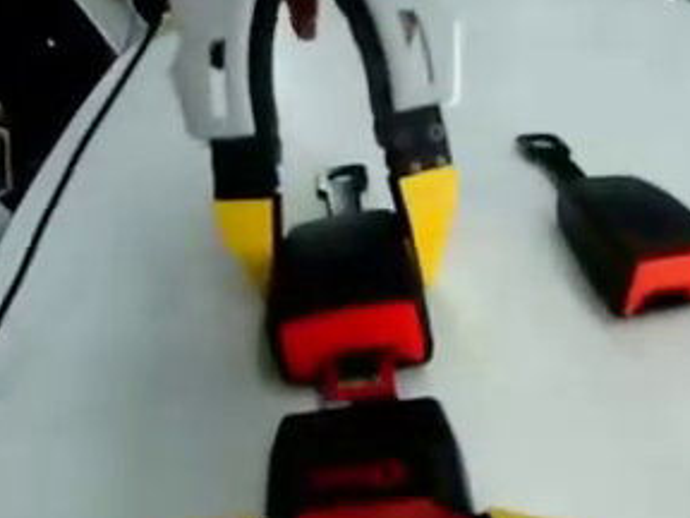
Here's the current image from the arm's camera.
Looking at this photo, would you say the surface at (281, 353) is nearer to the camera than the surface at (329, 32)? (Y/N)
Y

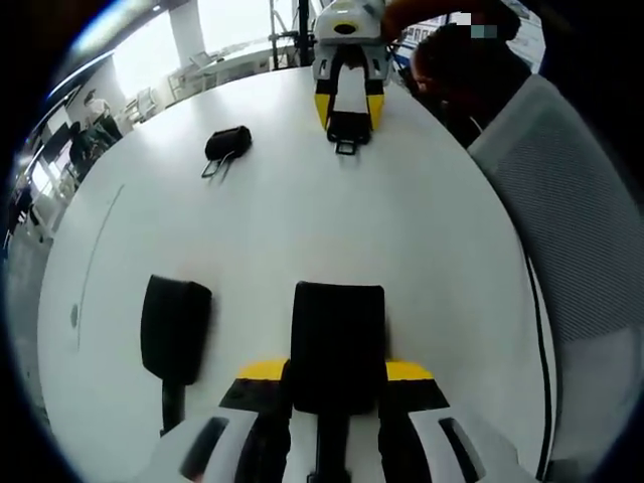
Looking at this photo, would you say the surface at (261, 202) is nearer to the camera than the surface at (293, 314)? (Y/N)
N

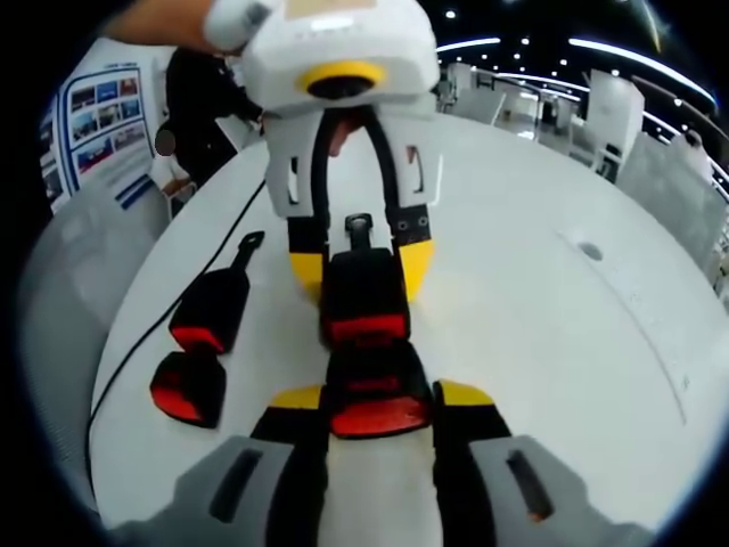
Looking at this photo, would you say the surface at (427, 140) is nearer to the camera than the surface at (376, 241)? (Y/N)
Y

